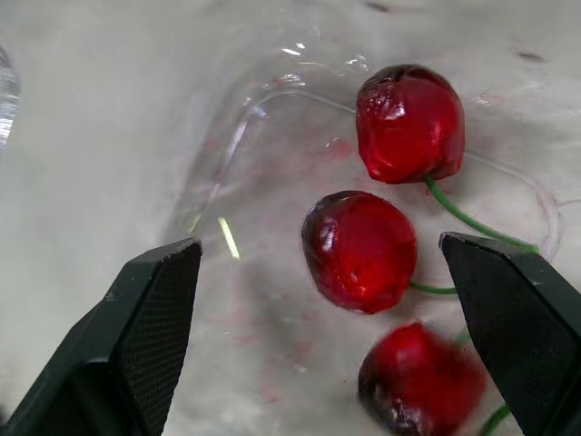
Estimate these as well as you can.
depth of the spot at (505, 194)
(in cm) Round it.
10 cm
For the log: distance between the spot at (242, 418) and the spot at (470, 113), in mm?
125 mm
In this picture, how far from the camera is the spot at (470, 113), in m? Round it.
0.10 m
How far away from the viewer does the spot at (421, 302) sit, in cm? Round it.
11 cm
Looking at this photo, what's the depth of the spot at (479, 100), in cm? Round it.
10 cm
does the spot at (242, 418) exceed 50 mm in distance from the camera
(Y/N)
Y
